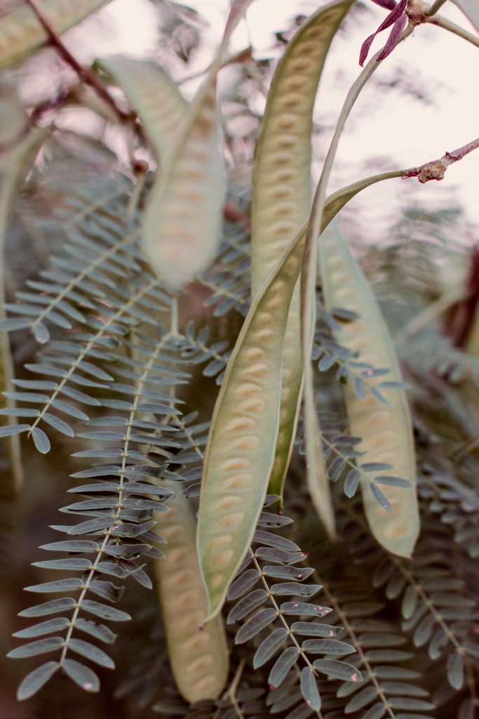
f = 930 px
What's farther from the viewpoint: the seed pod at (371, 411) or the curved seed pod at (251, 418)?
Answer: seed pod
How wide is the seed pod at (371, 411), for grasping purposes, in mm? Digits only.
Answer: 22
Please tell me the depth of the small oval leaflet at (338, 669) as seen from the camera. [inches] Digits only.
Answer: 11.4
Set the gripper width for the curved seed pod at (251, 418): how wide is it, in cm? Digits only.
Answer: 1.9
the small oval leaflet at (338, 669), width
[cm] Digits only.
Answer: 0.6
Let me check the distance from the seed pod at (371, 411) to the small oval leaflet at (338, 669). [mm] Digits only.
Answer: 99
